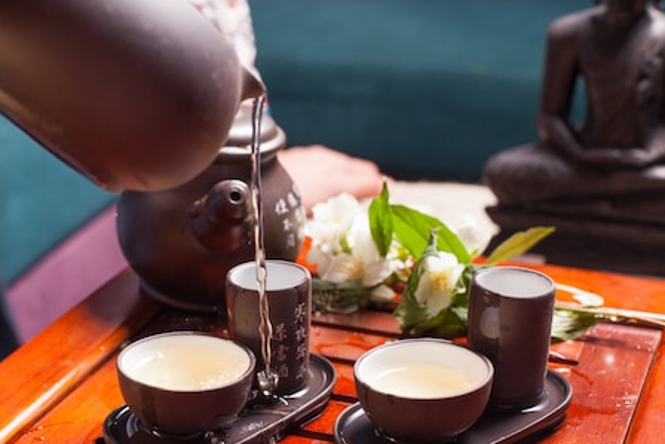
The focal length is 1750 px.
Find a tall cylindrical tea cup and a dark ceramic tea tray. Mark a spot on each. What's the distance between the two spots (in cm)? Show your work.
Tall cylindrical tea cup: pixel (512, 331), depth ≈ 72.9 cm
Dark ceramic tea tray: pixel (223, 438), depth ≈ 71.0 cm
Gap across the image ≈ 12.8 cm
Depth gap = 72.9 − 71.0 = 1.9 cm
Distance = √(gap across the image² + depth gap²) = √(12.8² + 1.9²) = 12.9 cm
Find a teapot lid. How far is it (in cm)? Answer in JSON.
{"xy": [245, 134], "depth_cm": 83.0}
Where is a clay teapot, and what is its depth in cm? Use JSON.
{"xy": [211, 222], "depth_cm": 82.0}
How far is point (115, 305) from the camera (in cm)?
87.0
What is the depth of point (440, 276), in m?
0.815
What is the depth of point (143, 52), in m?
0.579
